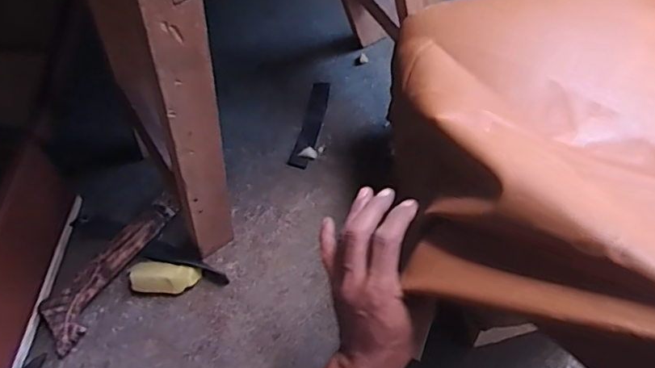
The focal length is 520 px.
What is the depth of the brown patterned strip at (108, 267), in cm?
74.5
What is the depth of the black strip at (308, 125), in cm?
85.9
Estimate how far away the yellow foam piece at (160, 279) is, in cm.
73.4
